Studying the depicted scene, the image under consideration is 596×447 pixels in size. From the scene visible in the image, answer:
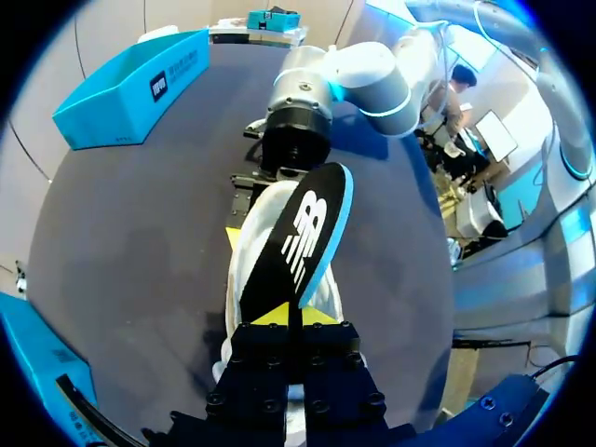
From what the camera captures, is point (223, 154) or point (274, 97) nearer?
point (274, 97)

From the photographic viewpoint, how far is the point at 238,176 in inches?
8.58

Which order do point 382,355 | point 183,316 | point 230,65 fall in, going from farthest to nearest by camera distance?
point 230,65
point 382,355
point 183,316

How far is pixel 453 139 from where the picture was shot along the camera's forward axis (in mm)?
1233

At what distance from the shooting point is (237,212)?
208 mm

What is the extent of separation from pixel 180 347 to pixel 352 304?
23.3 centimetres

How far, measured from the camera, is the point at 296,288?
107 mm

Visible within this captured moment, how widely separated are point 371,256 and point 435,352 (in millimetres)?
235

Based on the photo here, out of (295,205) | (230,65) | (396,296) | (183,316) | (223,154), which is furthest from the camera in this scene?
(230,65)

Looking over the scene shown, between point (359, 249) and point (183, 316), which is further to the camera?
point (359, 249)

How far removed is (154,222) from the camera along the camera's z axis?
226 millimetres

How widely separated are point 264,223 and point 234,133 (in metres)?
0.243

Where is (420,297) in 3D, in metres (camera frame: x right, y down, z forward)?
(0.209, 0.118, 0.271)

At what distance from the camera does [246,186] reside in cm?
21.8

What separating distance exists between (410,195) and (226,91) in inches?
18.49

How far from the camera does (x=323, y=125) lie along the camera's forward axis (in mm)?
167

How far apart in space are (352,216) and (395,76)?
0.741ft

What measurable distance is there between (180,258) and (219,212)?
0.082 metres

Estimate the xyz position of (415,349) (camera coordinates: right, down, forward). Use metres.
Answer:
(0.196, 0.200, 0.234)

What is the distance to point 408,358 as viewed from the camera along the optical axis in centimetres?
22.6

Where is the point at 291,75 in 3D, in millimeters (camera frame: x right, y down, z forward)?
(-7, -220, 223)

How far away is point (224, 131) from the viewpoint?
0.309m

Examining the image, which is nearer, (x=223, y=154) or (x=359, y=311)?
(x=359, y=311)
